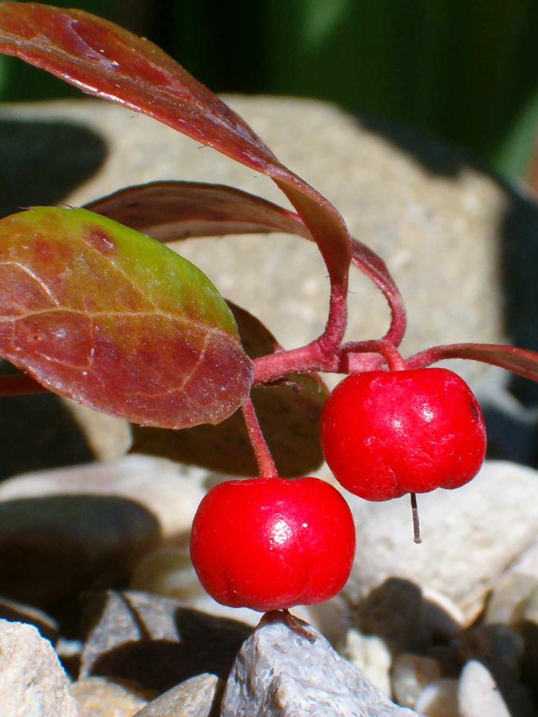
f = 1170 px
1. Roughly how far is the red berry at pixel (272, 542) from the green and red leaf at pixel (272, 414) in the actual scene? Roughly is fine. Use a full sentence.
The real-world distance between the red berry at pixel (272, 542) and the green and red leaf at pixel (272, 414) is approximately 2 cm.
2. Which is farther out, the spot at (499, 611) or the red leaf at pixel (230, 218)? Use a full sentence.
In this photo, of the spot at (499, 611) and the red leaf at pixel (230, 218), the more distant one is the spot at (499, 611).
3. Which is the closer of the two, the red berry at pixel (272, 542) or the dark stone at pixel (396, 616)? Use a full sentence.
Measured from the camera, the closer of the red berry at pixel (272, 542) and the dark stone at pixel (396, 616) is the red berry.
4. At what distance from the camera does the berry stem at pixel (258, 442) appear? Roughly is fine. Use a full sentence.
The berry stem at pixel (258, 442) appears at a camera distance of 6 cm.
